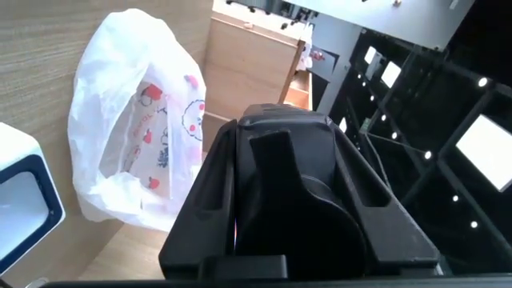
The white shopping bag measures 20 centimeters across.
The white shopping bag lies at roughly 50 centimeters from the camera.
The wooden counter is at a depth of 26 centimeters.
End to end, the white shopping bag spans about 31 centimeters.
